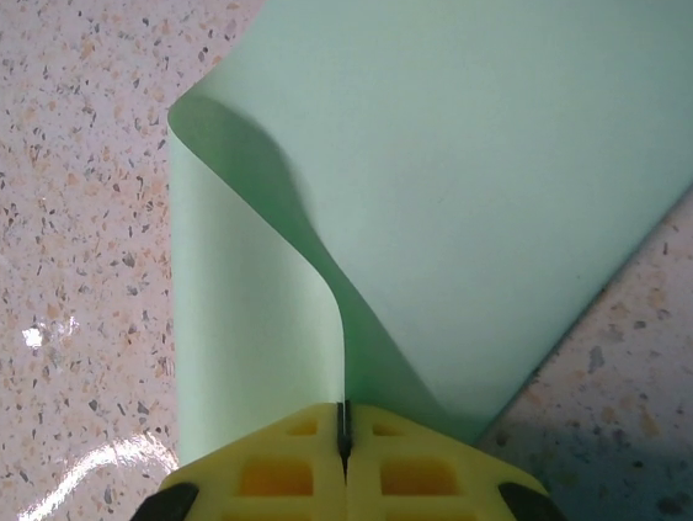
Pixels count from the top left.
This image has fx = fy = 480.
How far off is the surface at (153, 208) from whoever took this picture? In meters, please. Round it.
0.12 meters

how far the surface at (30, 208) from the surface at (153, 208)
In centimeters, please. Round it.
5 centimeters

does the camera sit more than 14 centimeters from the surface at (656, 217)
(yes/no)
no

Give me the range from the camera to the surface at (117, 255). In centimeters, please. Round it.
13 centimeters

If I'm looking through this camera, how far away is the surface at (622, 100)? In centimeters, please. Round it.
8 centimeters

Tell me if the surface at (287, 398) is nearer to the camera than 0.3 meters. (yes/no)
yes

